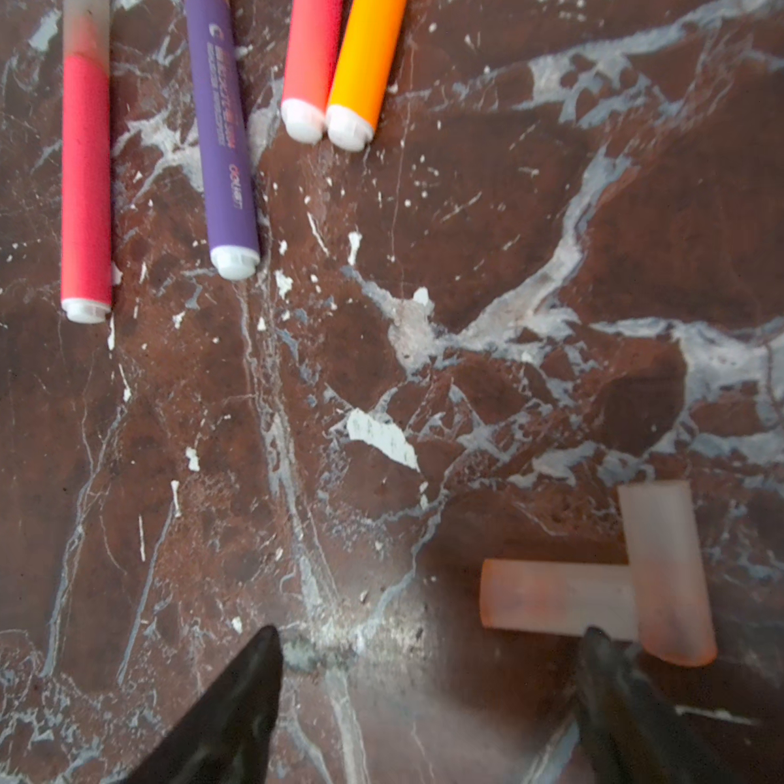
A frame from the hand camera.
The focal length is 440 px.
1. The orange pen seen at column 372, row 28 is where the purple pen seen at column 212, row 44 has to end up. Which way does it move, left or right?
right
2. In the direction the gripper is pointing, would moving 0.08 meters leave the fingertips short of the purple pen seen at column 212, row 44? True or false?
true
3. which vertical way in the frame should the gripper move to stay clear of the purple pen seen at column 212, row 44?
down
